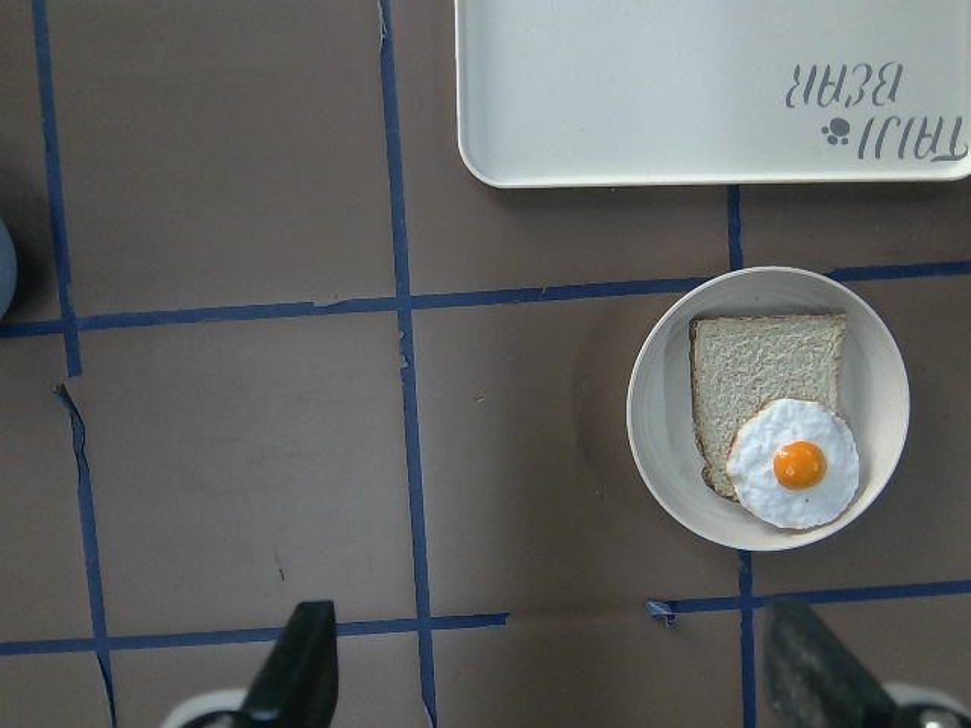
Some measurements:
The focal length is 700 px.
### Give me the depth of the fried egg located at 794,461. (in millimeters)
484 mm from the camera.

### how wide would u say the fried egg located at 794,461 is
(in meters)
Somewhere near 0.093 m.

